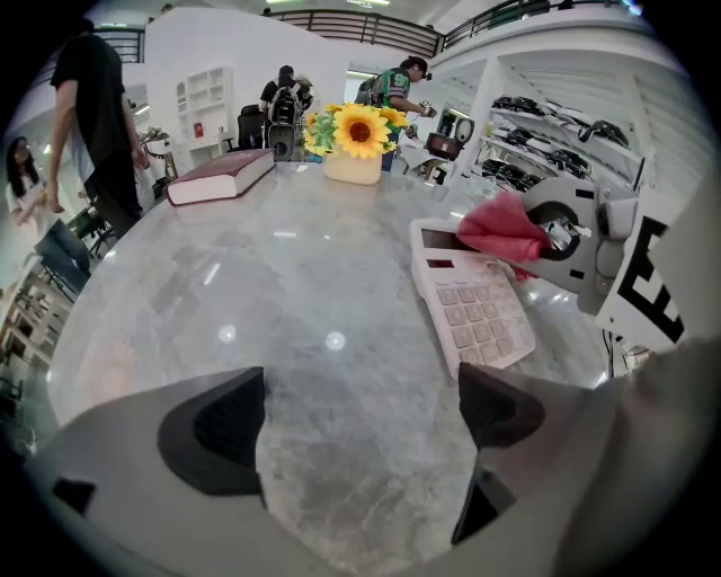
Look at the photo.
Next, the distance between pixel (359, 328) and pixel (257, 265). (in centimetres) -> about 11.5 centimetres
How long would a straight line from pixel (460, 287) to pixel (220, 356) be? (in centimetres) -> about 19.7 centimetres
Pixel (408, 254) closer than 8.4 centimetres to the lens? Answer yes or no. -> no
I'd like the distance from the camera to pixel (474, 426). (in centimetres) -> about 7.0 centimetres
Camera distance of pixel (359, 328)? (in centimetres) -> about 12.6 centimetres
